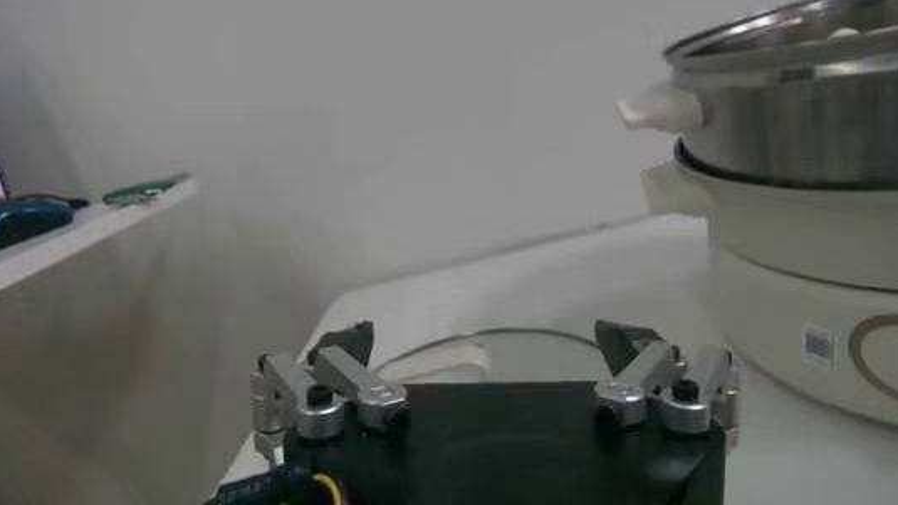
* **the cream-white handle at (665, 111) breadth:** 2.2 in
